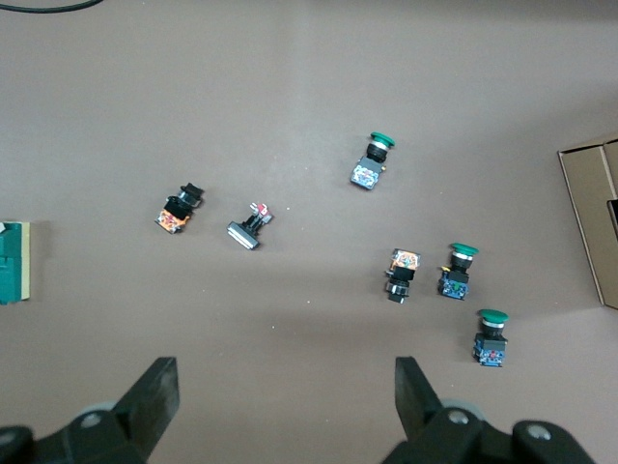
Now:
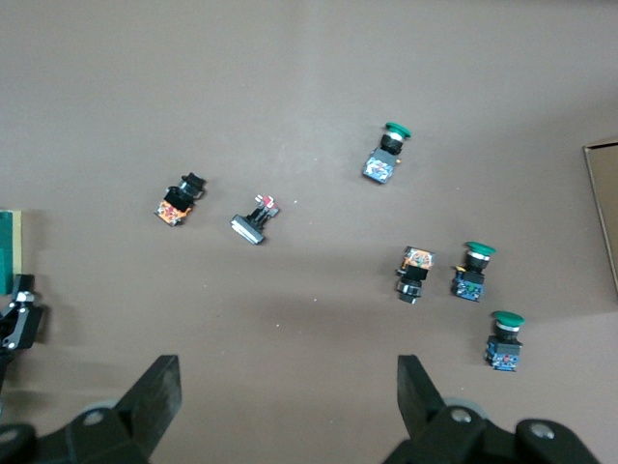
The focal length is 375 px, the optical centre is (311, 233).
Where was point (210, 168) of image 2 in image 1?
[208, 178]
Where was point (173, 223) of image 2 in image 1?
[172, 231]
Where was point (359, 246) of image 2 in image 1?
[349, 249]
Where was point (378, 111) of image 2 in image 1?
[363, 122]
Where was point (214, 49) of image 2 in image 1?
[210, 68]
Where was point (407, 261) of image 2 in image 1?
[394, 262]
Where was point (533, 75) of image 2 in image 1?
[508, 86]
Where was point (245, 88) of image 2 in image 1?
[239, 103]
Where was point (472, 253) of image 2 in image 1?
[456, 254]
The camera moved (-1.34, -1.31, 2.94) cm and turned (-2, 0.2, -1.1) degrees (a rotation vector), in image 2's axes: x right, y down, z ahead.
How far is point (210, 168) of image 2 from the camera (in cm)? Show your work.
Match in image 1: (208, 178)
Lens distortion: small
With the camera's turn undone = (208, 178) rotated by (2, -0.2, 1.1) degrees = (207, 162)
Shift in y = 162 − 168 = -6 px, too small to triangulate
Estimated depth ≈ 53.3 cm
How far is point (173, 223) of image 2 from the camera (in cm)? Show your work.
Match in image 1: (172, 231)
Lens distortion: small
With the camera's turn undone = (172, 231) rotated by (2, -0.2, 1.1) degrees = (171, 215)
Shift in y = 215 − 223 = -8 px, too small to triangulate
Estimated depth ≈ 52.1 cm
